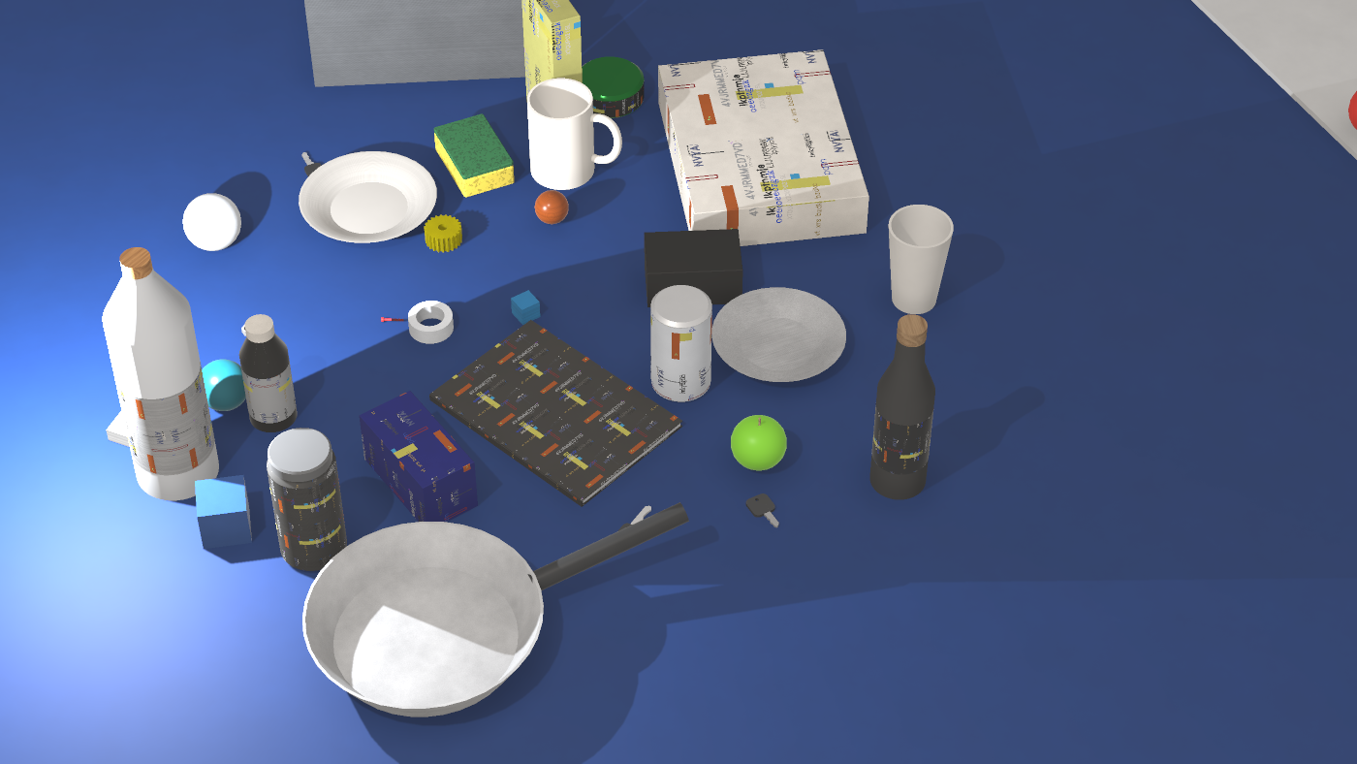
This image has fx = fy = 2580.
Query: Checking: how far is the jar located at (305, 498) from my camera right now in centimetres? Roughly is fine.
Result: about 258 cm
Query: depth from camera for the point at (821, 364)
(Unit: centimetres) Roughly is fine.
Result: about 286 cm
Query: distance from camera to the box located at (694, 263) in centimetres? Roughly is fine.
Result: about 292 cm
